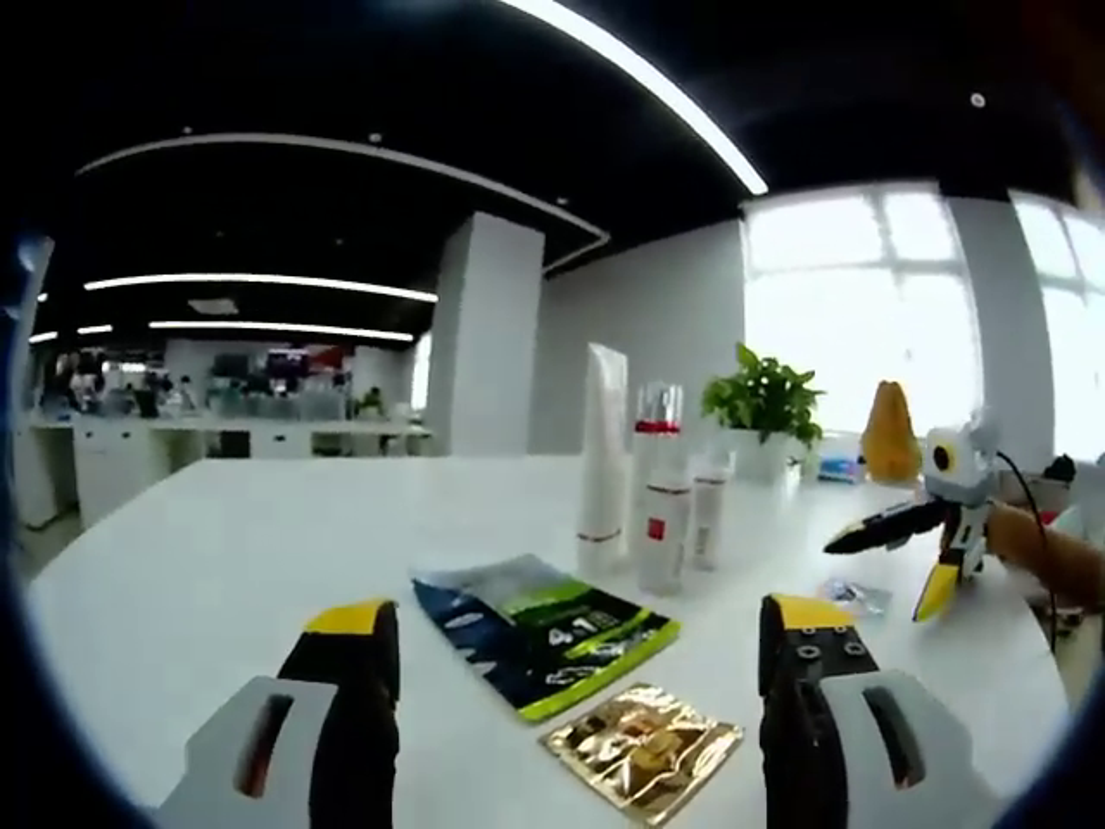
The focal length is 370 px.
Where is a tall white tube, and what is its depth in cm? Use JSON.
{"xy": [601, 458], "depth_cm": 28.5}
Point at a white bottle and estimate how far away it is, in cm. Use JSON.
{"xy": [660, 487], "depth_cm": 25.8}
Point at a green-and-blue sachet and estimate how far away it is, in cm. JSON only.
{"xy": [546, 629], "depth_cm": 19.7}
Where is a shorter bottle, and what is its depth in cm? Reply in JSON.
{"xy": [710, 503], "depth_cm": 30.0}
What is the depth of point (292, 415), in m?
2.472
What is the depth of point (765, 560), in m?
0.317
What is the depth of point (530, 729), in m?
0.117
